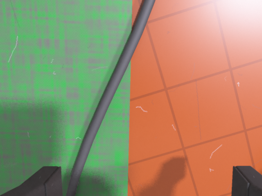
the point at (224, 152) distance to camera - 174 mm
sensor-to-point at (60, 143) distance - 178 mm
camera-to-point at (97, 52) distance - 163 mm
the point at (39, 51) distance from lens - 165 mm
camera range to the point at (49, 15) - 160 mm
the point at (16, 106) depth - 174 mm
the point at (24, 68) camera depth - 168 mm
